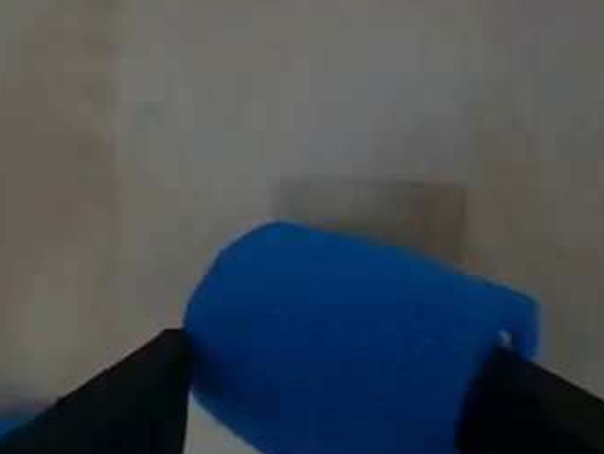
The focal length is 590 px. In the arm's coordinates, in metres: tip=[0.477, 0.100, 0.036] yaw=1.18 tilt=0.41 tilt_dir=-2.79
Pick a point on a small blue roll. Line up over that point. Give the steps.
Small blue roll: at (346, 333)
Spot straight below the gripper: (312, 355)
Error right in the picture ≈ 0.008 m
Error up in the picture ≈ 0.007 m
Picture right, in the arm's axes = (cos(yaw), sin(yaw)) = (cos(1.18), sin(1.18)) = (0.381, 0.925)
Picture up, in the arm's axes = (-sin(yaw), cos(yaw)) = (-0.925, 0.381)
Move = error right × picture right + error up × picture up = 0.008 × (0.381, 0.925) + 0.007 × (-0.925, 0.381) = (-0.003, 0.010) m
Target = tip + move = (0.477, 0.100) + (-0.003, 0.010) = (0.474, 0.110) m
Length of the move = √((-0.003)² + 0.010²) = 0.010 m
Lined up before moving (within 0.02 m)? 0.010 < 0.02, so yes
